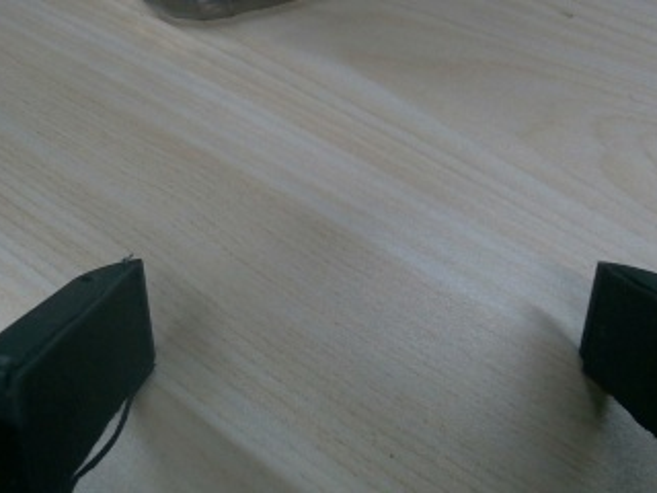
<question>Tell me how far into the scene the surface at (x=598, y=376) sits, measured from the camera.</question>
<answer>The surface at (x=598, y=376) sits about 0.091 m away.</answer>
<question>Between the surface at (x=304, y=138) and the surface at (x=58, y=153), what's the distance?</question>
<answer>About 0.068 m apart.</answer>
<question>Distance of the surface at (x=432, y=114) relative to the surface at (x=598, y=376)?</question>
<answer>0.079 m or so.</answer>
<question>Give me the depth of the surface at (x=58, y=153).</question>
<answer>It's 0.121 m away.</answer>
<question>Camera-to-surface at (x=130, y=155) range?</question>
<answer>0.121 m.</answer>
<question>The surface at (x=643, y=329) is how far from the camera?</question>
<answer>0.072 m, roughly.</answer>
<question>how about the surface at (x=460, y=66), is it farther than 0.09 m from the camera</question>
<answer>Yes.</answer>
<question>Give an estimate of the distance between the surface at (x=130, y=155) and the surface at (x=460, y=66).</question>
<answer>Estimated: 0.101 m.</answer>
